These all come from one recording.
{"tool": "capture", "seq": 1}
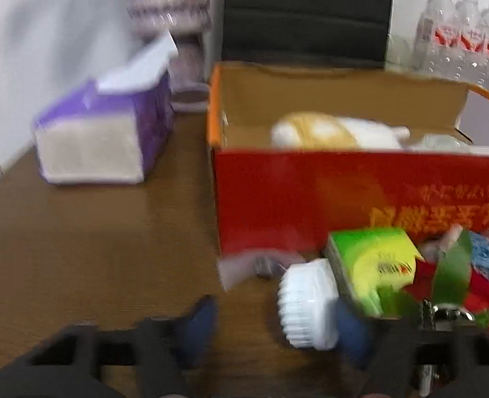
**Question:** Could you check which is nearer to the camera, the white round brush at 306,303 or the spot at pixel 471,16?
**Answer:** the white round brush at 306,303

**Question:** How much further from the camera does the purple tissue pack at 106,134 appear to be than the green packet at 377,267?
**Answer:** 0.091 metres

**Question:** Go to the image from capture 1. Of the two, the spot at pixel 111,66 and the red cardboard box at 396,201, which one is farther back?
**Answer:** the spot at pixel 111,66

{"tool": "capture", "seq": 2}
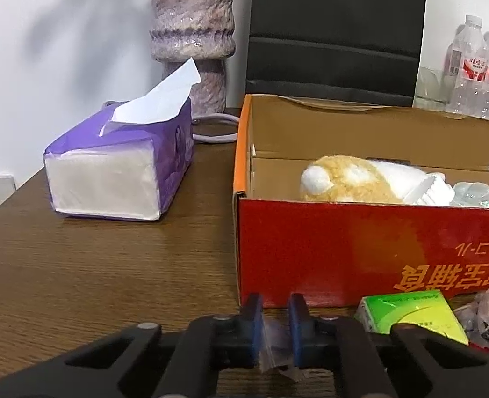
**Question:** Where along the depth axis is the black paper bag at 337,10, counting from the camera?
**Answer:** 0.433 metres

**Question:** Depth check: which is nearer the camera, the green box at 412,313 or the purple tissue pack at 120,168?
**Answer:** the green box

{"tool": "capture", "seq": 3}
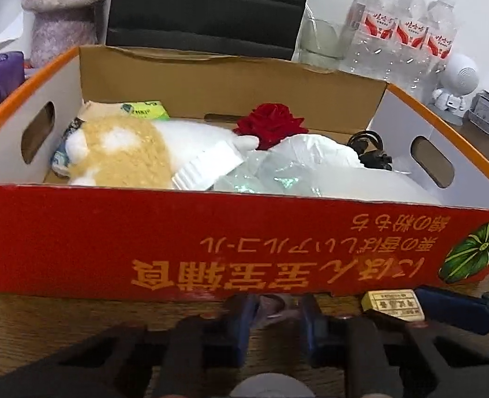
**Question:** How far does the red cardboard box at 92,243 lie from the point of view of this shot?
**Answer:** 0.132 metres

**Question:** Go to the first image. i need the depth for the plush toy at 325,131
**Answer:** 0.233 metres

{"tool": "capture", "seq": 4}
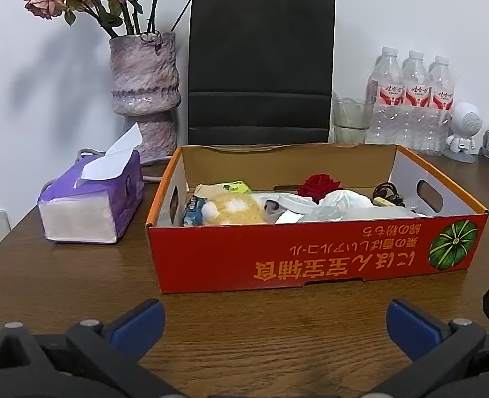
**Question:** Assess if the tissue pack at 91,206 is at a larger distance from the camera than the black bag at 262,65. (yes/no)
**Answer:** no

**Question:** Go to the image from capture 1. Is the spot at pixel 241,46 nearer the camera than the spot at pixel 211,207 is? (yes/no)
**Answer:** no

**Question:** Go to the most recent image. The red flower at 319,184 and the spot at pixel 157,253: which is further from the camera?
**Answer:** the red flower at 319,184

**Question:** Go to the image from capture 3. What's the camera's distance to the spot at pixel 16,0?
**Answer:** 0.439 metres

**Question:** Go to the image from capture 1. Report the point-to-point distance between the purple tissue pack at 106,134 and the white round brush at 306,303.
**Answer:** 0.205 metres

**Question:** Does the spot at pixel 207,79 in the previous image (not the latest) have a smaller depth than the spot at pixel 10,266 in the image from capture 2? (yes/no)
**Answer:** no

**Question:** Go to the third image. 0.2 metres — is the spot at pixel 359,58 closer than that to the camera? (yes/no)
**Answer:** no

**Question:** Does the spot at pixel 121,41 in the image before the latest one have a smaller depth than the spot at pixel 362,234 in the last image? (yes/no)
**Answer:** no

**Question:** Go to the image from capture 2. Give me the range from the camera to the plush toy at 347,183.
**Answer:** 0.210 metres

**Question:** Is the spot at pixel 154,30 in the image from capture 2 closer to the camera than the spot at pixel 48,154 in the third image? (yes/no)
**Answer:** no

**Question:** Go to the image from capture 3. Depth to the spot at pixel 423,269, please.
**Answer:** 0.181 metres

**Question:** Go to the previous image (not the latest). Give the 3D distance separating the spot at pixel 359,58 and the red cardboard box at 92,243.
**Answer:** 0.528 metres

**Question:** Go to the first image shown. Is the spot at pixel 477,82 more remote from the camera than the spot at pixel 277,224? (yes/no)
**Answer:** yes

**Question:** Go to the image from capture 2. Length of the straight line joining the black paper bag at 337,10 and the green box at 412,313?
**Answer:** 0.432 metres

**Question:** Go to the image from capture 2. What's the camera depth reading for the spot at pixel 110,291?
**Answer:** 0.202 metres

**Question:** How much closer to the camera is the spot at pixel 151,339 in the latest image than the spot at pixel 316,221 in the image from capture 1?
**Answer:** 0.073 metres

